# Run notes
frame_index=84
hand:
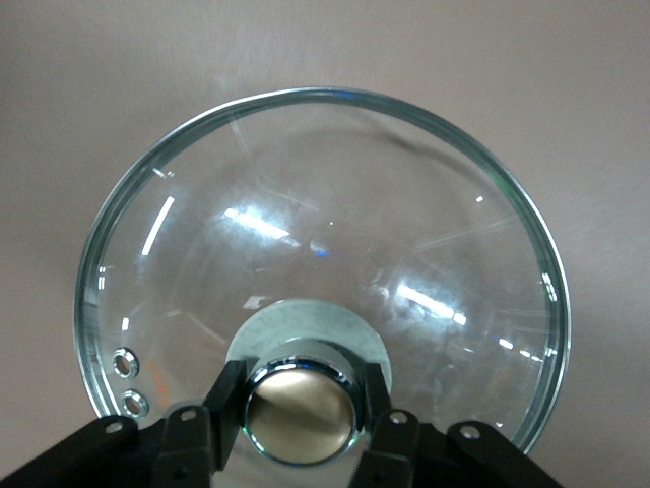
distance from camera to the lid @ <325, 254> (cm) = 19.6
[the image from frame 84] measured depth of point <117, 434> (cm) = 10.4
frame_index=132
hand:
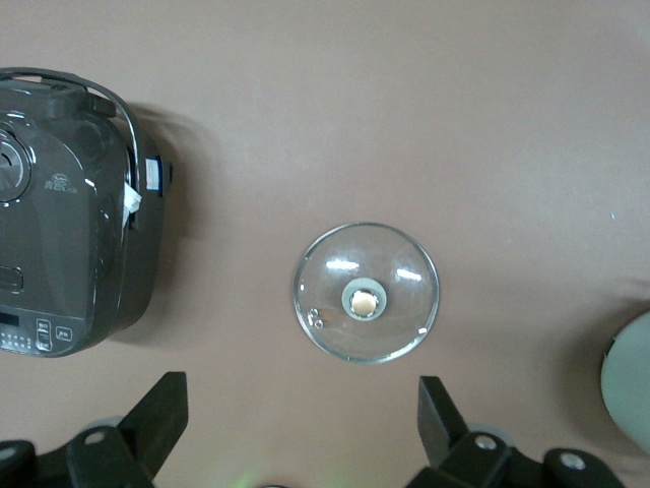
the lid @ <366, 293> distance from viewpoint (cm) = 60.8
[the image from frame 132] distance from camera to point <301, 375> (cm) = 69.1
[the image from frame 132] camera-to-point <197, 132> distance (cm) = 65.9
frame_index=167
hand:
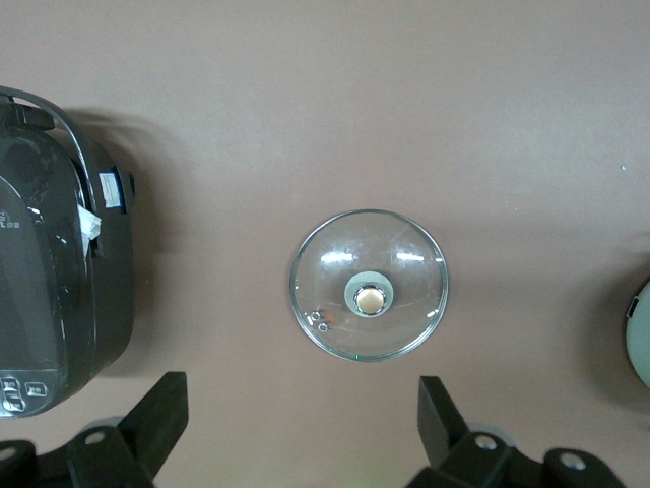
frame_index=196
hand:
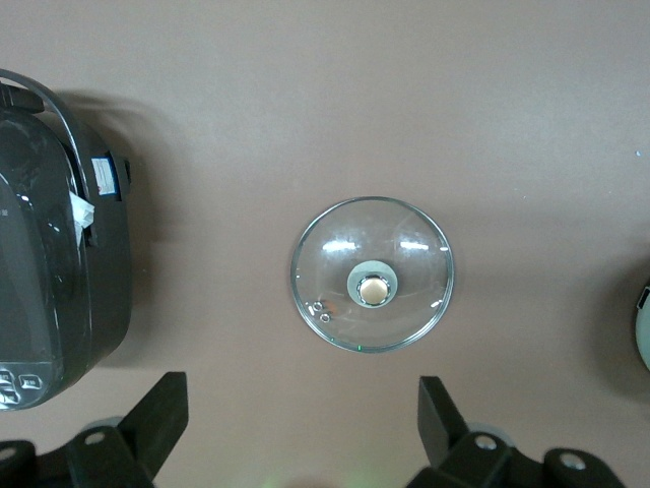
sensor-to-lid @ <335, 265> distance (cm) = 58.3
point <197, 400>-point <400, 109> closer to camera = point <400, 109>
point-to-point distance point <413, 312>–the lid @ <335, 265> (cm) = 13.8
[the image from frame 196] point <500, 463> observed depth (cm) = 9.7
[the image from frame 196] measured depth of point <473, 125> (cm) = 54.1
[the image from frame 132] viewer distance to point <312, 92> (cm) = 63.3
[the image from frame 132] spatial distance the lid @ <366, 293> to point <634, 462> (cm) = 53.0
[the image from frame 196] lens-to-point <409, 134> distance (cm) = 54.6
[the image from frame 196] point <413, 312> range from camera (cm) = 59.4
